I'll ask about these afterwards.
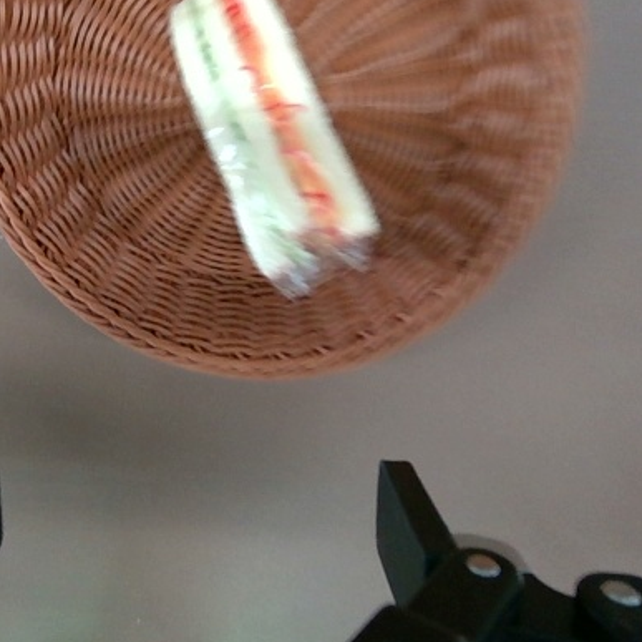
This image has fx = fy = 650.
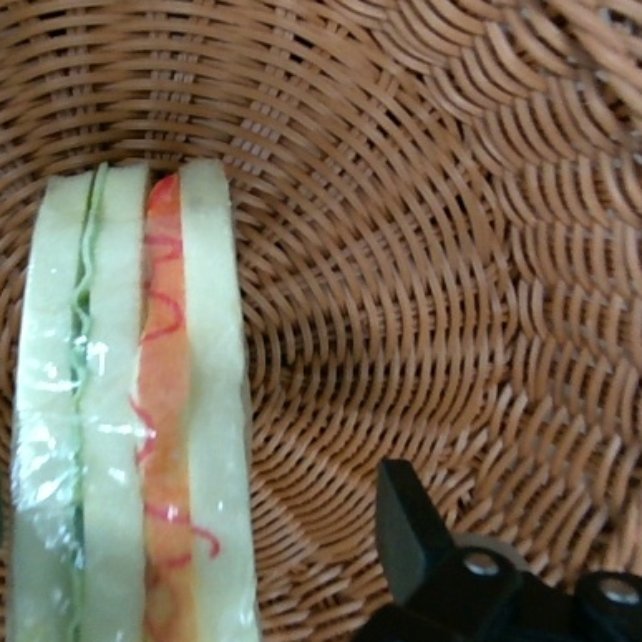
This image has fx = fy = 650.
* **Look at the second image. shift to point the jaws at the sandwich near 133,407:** left: 11 mm, up: 26 mm
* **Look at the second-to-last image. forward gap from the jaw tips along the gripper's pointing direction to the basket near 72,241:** 205 mm
